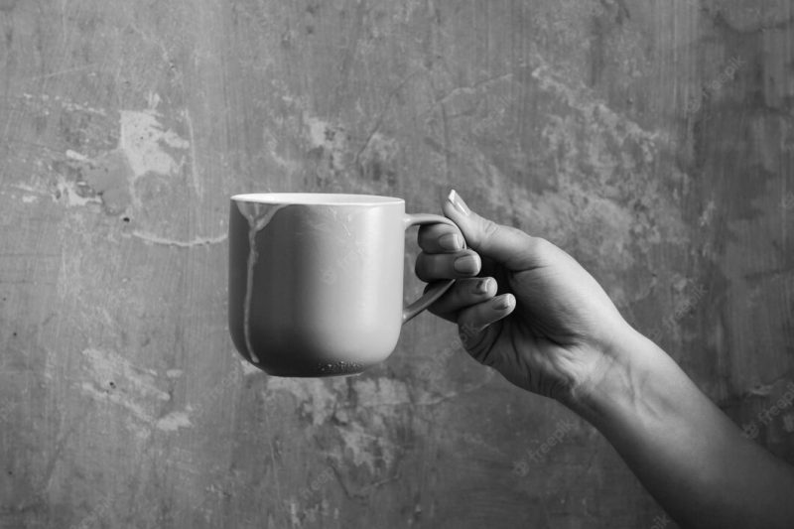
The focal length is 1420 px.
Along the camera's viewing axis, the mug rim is 77.7 cm out.
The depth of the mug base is 71.3 cm.
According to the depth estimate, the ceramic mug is 69.7 cm from the camera.
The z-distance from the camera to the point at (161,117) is 94.9 cm.
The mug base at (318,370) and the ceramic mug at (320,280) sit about 4.8 cm from each other.
